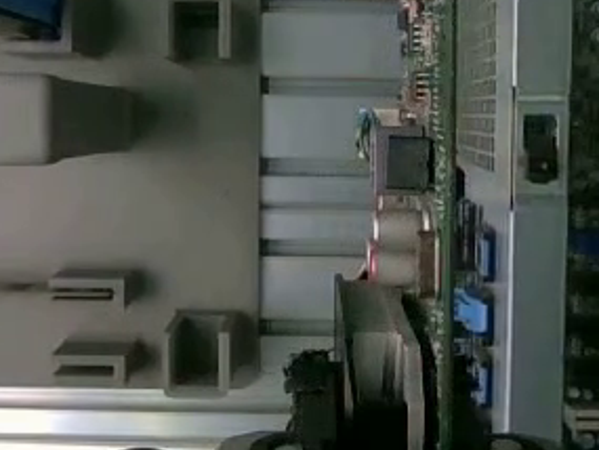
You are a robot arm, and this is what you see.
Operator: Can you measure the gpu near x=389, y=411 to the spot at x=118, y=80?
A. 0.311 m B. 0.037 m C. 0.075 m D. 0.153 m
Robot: A
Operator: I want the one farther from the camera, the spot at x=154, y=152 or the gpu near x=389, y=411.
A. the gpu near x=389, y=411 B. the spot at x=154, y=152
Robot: B
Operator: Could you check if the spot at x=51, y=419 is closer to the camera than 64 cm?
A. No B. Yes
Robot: B
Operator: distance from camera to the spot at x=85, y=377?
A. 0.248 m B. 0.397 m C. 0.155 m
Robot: B
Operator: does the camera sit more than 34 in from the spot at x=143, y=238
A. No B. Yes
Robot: A
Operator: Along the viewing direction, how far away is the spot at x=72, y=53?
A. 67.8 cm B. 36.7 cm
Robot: B
